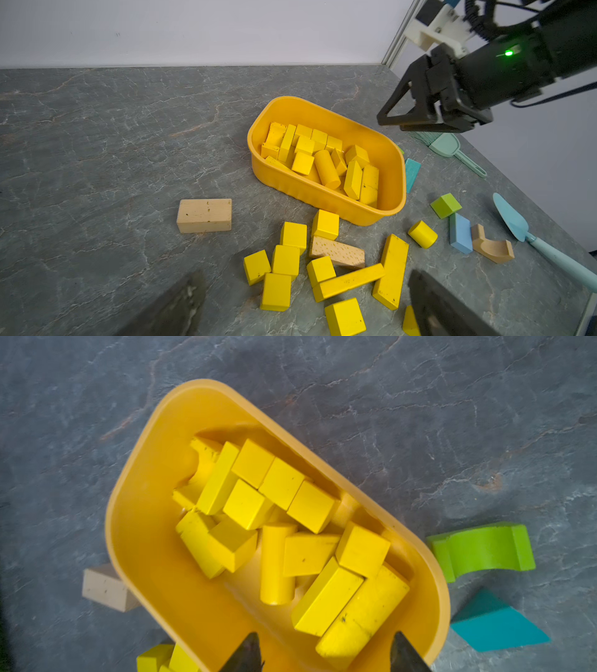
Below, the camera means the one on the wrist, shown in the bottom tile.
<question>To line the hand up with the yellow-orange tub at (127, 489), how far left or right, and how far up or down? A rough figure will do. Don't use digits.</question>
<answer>Sixteen centimetres left, two centimetres up.</answer>
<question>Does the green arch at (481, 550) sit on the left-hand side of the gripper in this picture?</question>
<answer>No.</answer>
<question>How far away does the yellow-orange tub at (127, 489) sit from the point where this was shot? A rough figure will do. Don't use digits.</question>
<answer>Nineteen centimetres.</answer>
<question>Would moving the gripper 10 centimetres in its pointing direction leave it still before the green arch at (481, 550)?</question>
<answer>No.</answer>
